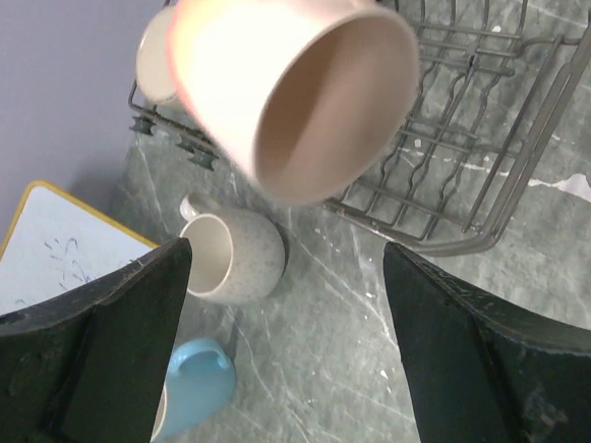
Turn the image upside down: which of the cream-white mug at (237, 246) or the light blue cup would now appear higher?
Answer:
The light blue cup.
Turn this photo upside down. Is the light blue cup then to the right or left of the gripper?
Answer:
Right.
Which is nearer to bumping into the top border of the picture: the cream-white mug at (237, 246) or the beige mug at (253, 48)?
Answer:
The beige mug.
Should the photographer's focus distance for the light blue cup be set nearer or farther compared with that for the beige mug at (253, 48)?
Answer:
Farther.
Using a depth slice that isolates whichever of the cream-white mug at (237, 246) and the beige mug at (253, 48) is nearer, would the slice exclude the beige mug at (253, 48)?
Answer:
No.
